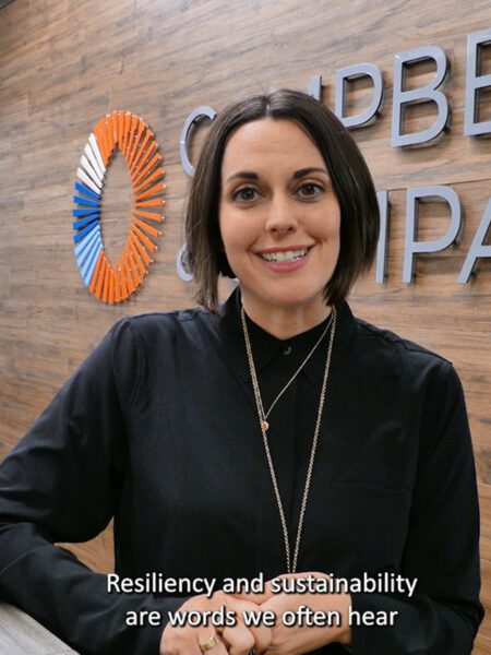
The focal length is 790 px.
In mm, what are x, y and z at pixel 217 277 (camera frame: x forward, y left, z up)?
(1421, 50, 89)

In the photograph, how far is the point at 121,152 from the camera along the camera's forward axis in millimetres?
3625

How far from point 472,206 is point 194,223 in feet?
3.42

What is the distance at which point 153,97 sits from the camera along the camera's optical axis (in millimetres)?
3416

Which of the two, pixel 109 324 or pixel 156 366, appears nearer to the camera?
pixel 156 366

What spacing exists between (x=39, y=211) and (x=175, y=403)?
3278 mm

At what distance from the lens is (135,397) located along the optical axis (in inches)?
50.9

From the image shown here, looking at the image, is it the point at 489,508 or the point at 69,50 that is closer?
the point at 489,508

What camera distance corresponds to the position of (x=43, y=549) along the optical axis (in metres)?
1.18

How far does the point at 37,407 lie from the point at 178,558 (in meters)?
3.17

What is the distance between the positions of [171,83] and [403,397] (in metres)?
2.40

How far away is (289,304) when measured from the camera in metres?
1.28

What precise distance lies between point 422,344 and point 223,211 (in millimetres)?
1182

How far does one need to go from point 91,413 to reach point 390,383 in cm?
49

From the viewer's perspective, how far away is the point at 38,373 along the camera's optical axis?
4258 millimetres

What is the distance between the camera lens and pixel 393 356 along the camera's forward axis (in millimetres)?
1324

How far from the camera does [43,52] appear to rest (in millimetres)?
4250

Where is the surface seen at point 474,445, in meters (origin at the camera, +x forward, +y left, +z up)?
(2.18, -0.63, -0.33)

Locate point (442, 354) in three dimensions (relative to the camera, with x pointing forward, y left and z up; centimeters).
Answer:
(224, -56, -8)

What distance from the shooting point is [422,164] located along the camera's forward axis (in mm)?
2268

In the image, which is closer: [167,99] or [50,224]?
[167,99]

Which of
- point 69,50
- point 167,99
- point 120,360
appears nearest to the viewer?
point 120,360

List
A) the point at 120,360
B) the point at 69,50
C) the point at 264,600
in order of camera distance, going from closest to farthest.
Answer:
1. the point at 264,600
2. the point at 120,360
3. the point at 69,50
